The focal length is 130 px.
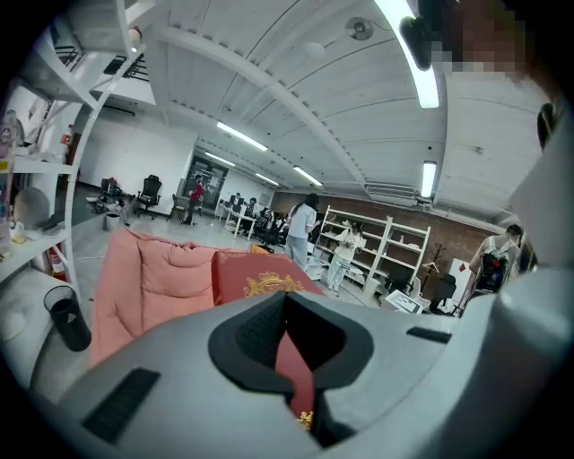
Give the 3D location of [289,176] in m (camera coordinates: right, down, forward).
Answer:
(0.157, -2.095, 5.215)

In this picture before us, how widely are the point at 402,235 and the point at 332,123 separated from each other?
3166 millimetres

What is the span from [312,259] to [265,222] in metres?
1.83

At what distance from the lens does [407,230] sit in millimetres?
2812

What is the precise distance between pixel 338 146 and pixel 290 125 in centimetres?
107.6

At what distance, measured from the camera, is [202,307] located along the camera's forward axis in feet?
1.66

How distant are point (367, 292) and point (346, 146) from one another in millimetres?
3407

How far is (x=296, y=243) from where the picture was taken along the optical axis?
6.588 feet

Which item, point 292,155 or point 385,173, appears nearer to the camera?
point 385,173

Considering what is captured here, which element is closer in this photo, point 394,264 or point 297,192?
point 394,264

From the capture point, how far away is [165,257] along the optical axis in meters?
0.44

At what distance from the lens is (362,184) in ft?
11.46

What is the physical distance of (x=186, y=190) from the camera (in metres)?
4.33

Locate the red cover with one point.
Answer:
(260, 277)

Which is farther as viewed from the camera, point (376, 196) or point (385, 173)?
point (376, 196)

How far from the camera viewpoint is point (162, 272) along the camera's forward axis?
422mm

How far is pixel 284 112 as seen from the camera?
2004 mm

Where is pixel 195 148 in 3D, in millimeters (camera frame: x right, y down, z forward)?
(-3439, -3094, 4227)
